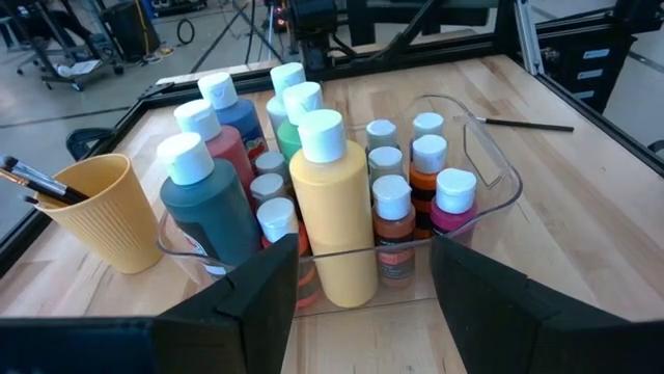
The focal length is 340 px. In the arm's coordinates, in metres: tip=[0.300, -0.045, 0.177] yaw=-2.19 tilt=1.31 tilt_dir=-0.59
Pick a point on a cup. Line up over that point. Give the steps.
Cup: pixel (111, 221)
Where the gripper would land: below the picture
Error right in the picture ≈ -0.227 m
Error up in the picture ≈ 0.151 m
Picture right, in the arm's axes = (cos(yaw), sin(yaw)) = (cos(-2.19), sin(-2.19)) = (-0.580, -0.814)
Picture up, in the arm's axes = (-sin(yaw), cos(yaw)) = (0.814, -0.580)
Move = error right × picture right + error up × picture up = -0.227 × (-0.580, -0.814) + 0.151 × (0.814, -0.580) = (0.255, 0.097) m
Target = tip + move = (0.300, -0.045) + (0.255, 0.097) = (0.555, 0.052) m
Length of the move = √(0.255² + 0.097²) = 0.273 m
Lined up to begin with (within 0.02 m)? 0.273 ≥ 0.02, so no
